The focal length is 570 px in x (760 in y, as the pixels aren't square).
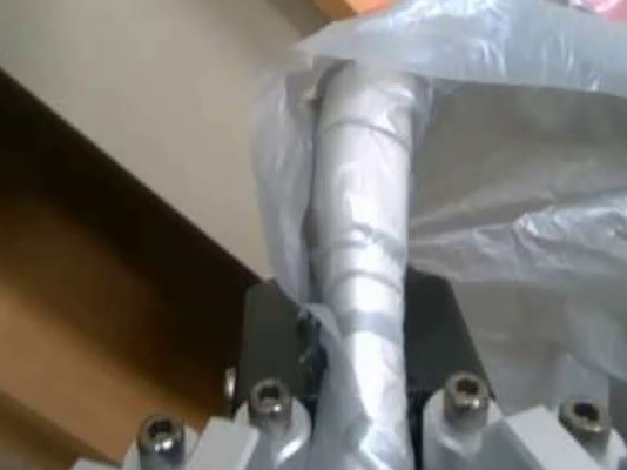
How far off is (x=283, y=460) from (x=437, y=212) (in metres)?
0.087

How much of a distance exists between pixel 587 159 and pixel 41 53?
323mm

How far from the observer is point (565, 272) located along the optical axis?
169 millimetres

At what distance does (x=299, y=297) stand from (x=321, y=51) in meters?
0.044

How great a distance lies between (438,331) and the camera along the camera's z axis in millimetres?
120

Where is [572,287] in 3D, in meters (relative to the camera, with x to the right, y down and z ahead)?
(0.076, 0.011, 0.171)

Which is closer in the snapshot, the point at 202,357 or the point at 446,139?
the point at 446,139

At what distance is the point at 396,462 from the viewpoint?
10.1 centimetres

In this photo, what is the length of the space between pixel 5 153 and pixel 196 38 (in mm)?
391

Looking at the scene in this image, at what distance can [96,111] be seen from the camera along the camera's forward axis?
37.5cm

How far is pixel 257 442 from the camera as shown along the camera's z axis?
0.294 ft

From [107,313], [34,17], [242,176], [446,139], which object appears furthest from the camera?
[107,313]

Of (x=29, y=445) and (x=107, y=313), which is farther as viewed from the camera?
(x=107, y=313)

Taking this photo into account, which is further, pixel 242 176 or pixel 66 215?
pixel 66 215

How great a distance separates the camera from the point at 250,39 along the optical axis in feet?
1.174

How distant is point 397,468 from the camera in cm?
10.1

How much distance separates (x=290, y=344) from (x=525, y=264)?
0.083 meters

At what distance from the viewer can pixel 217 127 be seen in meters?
0.382

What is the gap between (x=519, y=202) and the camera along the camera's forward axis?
16.8cm

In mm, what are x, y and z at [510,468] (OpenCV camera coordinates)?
(29, 26, 87)

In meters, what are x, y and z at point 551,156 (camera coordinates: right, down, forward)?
(0.067, -0.017, 0.164)

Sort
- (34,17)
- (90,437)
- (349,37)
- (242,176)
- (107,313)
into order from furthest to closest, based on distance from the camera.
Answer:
(107,313), (90,437), (242,176), (34,17), (349,37)
